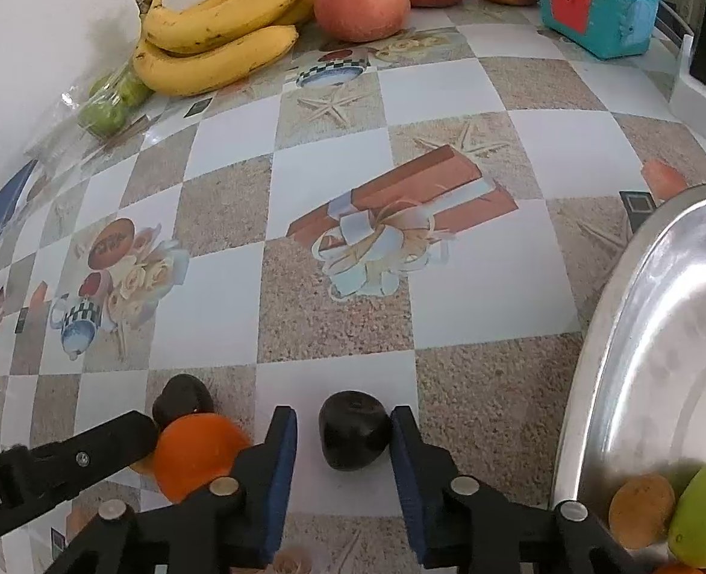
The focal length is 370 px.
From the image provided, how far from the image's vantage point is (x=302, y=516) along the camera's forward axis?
11.8cm

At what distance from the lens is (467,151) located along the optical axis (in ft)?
0.55

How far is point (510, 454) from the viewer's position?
11.0 cm

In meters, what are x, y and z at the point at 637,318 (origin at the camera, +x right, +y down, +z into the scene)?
(0.099, 0.008, 0.101)

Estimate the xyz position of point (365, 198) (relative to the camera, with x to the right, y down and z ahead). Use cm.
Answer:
(0.6, -4.2, 17.1)

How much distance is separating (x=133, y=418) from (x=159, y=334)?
0.06 meters

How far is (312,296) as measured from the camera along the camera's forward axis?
15.6 centimetres

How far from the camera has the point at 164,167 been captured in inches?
9.17

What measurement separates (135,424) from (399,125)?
0.625 feet

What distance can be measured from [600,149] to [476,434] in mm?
153

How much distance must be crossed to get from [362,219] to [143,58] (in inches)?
11.30

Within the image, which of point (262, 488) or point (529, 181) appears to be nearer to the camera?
point (262, 488)

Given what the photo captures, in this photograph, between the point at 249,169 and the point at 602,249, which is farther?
the point at 249,169

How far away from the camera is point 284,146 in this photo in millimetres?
202

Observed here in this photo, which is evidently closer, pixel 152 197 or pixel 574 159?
pixel 574 159

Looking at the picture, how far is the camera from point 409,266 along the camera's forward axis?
0.492ft

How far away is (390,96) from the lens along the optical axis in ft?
0.65

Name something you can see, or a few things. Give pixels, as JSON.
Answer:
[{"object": "teal box", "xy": [596, 9]}]
